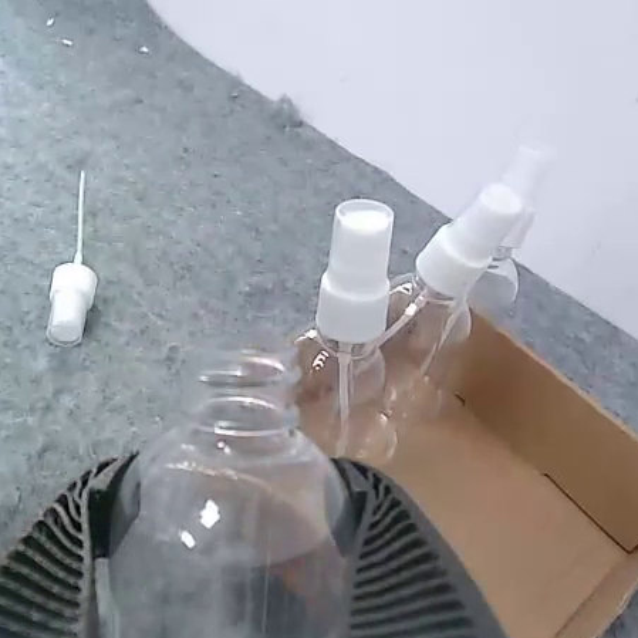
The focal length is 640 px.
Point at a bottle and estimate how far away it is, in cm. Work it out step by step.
Pixel: (232, 519)
Edges: (112, 515), (353, 515)
Size in the image = 353 - 112 = 241 px
Actual size ≈ 4.2 cm
Depth = focal length * actual size / size in the image = 640 * 4.2 / 241 = 11.2 cm
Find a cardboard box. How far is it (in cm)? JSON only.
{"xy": [557, 507], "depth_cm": 31.6}
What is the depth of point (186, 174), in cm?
46.2
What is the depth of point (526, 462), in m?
0.332
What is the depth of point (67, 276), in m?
0.332
